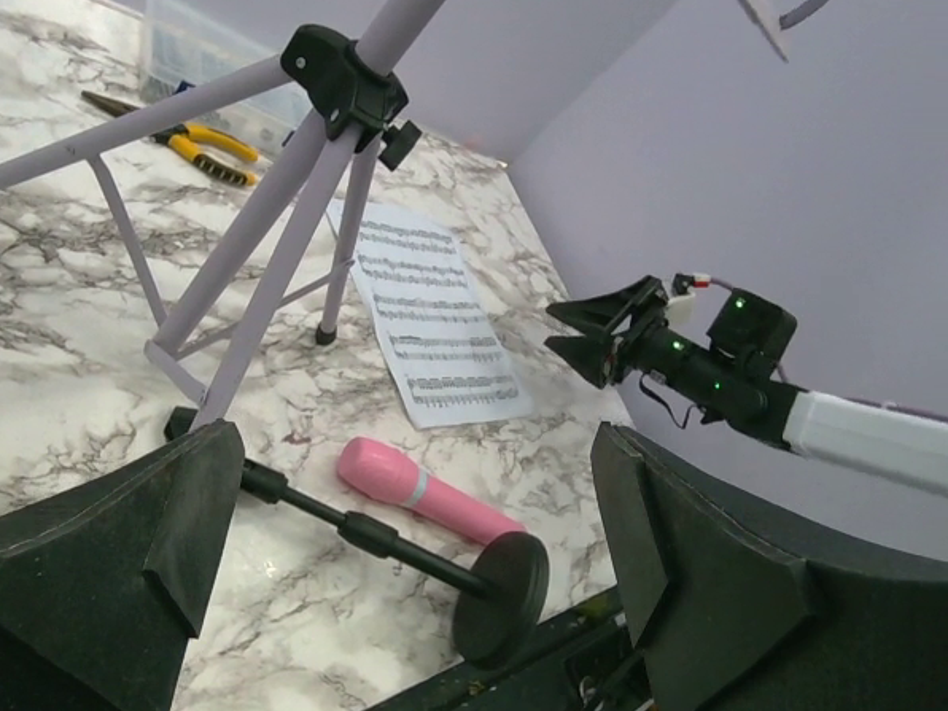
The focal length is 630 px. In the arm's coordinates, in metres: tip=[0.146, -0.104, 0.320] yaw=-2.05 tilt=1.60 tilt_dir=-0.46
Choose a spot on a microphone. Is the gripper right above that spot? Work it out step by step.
Microphone: at (372, 466)
Spot straight below the gripper: (63, 698)
Gap right in the picture ≈ 0.156 m
Gap up in the picture ≈ 0.186 m
Picture right, in the arm's axes = (cos(yaw), sin(yaw)) = (cos(-2.05), sin(-2.05)) = (-0.461, -0.887)
Picture up, in the arm's axes = (-sin(yaw), cos(yaw)) = (0.887, -0.461)
Move = gap right × picture right + gap up × picture up = 0.156 × (-0.461, -0.887) + 0.186 × (0.887, -0.461) = (0.093, -0.224) m
New position = tip + move = (0.146, -0.104) + (0.093, -0.224) = (0.239, -0.328) m
Length of the move = √(0.093² + (-0.224)²) = 0.243 m
Lined up (within 0.02 m)? 0.243 ≥ 0.02, so no
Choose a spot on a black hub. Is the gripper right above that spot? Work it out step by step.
Black hub: at (493, 625)
Spot straight below the gripper: (63, 698)
Gap right in the picture ≈ 0.256 m
Gap up in the picture ≈ 0.075 m
Picture right, in the arm's axes = (cos(yaw), sin(yaw)) = (cos(-2.05), sin(-2.05)) = (-0.461, -0.887)
Picture up, in the arm's axes = (-sin(yaw), cos(yaw)) = (0.887, -0.461)
Move = gap right × picture right + gap up × picture up = 0.256 × (-0.461, -0.887) + 0.075 × (0.887, -0.461) = (-0.051, -0.262) m
New position = tip + move = (0.146, -0.104) + (-0.051, -0.262) = (0.095, -0.366) m
Length of the move = √((-0.051)² + (-0.262)²) = 0.267 m
Lined up (within 0.02 m)? 0.267 ≥ 0.02, so no
